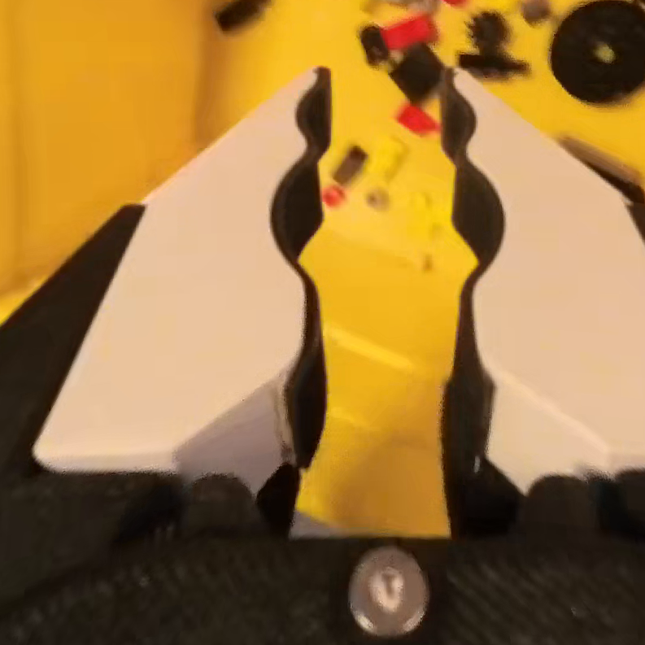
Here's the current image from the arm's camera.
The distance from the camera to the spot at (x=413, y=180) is 22.4 centimetres.
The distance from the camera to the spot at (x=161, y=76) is 22.1 centimetres.
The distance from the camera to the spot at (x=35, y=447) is 7.3 centimetres.
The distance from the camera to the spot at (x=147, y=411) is 7.4 centimetres.
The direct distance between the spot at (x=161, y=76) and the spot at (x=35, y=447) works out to 18.0 centimetres.
